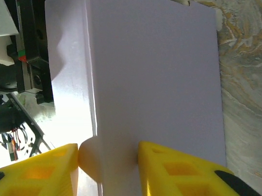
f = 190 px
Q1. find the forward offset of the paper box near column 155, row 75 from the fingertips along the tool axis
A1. About 0.031 meters

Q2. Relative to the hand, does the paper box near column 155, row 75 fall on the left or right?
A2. Right

